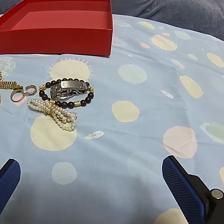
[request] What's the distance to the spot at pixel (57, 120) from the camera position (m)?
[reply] 0.190 m.
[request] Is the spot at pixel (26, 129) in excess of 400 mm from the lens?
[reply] Nope.
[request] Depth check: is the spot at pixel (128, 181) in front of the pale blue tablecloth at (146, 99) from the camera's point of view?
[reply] Yep.
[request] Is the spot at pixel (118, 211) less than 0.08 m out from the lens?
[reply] Nope.
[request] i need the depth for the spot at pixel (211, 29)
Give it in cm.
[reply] 80.8 cm.
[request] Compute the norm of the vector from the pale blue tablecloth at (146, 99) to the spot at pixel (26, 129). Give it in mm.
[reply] 159 mm.
